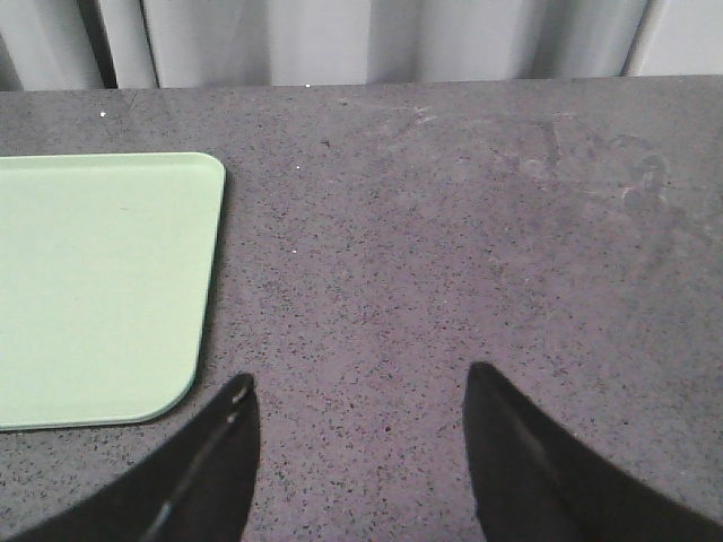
**Question:** When you look at this picture and think about how far things are from the camera, which would you say is nearer, the spot at (714, 515) or the spot at (545, 176)?
**Answer:** the spot at (714, 515)

**Question:** Any idea how far the spot at (588, 217) is from the spot at (714, 515)?
**Answer:** 24.4 cm

**Question:** i need the depth for the spot at (588, 217)
**Answer:** 47.6 cm

**Question:** More than 60 cm between the camera and the spot at (92, 263)?
**Answer:** no

**Question:** Give me the range from the camera to the spot at (566, 358).
**Answer:** 37.8 cm

**Question:** 80 cm: is the spot at (407, 410) farther than that from the camera?
**Answer:** no

